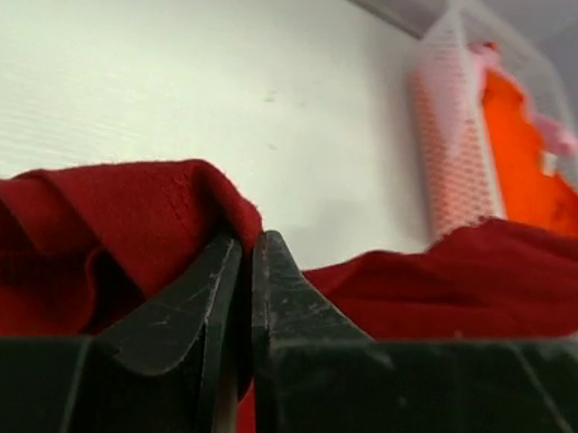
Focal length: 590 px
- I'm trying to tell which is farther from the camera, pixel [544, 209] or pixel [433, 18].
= pixel [433, 18]
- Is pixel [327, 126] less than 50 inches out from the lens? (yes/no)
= Yes
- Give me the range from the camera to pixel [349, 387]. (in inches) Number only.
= 1.3
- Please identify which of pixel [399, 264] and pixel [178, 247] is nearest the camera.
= pixel [178, 247]
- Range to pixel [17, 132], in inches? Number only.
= 14.5
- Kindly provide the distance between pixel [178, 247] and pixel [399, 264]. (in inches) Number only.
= 12.9
